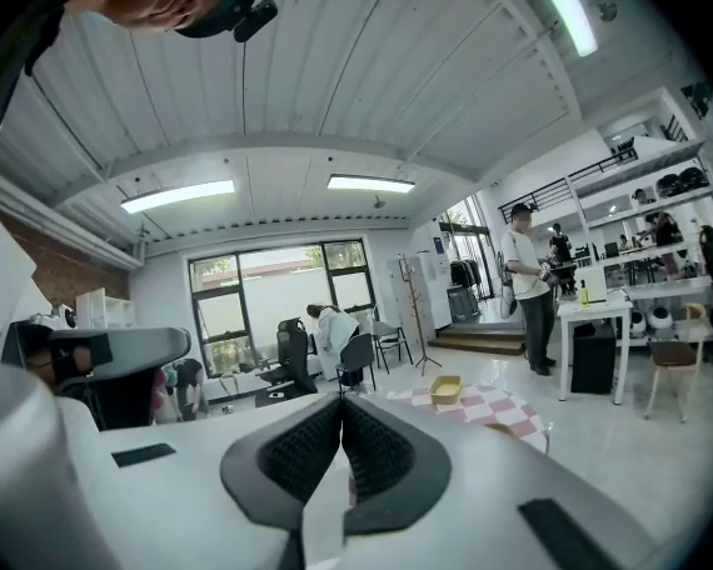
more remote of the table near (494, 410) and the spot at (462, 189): The spot at (462, 189).
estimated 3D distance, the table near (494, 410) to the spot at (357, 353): 1.7 meters.
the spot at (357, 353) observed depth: 2.0 meters.
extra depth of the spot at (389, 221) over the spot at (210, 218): 1.8 meters.
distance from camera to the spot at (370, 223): 3.9 meters.
